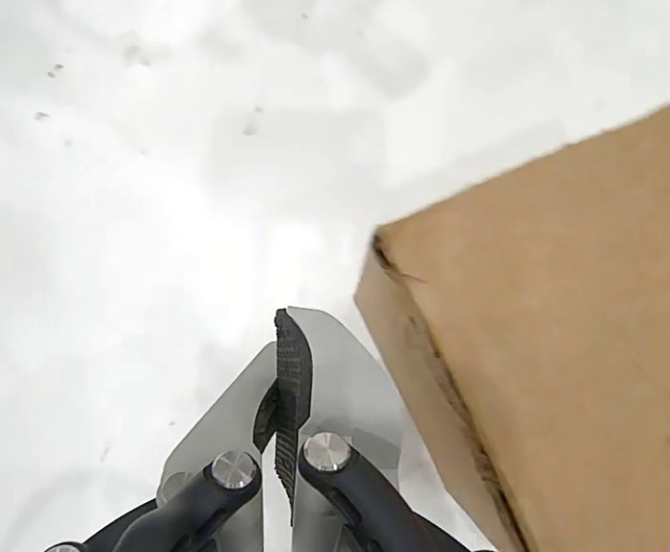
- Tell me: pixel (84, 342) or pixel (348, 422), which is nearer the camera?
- pixel (348, 422)
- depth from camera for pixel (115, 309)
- 17.5 cm
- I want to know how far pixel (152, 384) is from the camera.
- 16.9 cm
